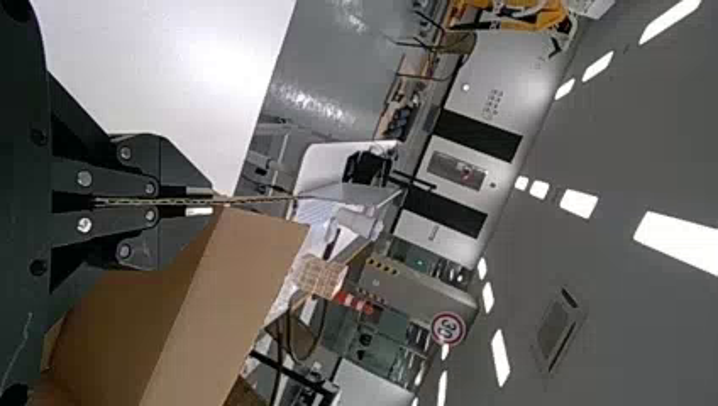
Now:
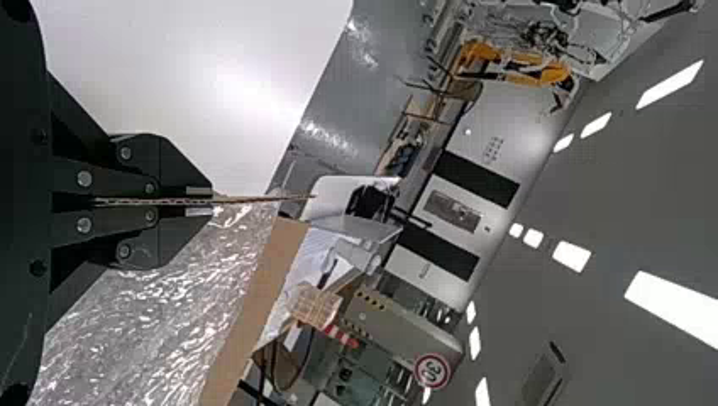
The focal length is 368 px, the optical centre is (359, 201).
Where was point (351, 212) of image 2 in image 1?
[348, 179]
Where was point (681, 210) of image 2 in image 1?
[689, 146]
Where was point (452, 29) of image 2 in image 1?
out of view
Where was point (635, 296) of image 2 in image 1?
[644, 237]
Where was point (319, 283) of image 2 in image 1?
[324, 254]
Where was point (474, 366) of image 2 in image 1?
[489, 319]
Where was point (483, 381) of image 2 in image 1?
[498, 333]
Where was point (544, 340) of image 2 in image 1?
[555, 287]
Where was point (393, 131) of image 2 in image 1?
[388, 93]
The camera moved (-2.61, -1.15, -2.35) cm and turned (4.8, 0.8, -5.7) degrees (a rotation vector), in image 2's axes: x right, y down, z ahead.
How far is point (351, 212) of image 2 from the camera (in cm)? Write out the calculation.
Match in image 1: (348, 179)
Lens distortion: small
Without the rotation = (348, 179) rotated by (-4.8, -0.8, 5.7) degrees = (344, 209)
Parallax in x = 344 - 351 = -7 px, too small to triangulate
Depth by eye ≈ 151.6 cm
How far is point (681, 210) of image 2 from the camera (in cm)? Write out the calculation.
Match in image 1: (689, 146)
Lens distortion: small
Without the rotation = (689, 146) rotated by (-4.8, -0.8, 5.7) degrees = (680, 210)
Parallax in x = 680 - 681 = -1 px, too small to triangulate
Depth by eye ≈ 311.9 cm
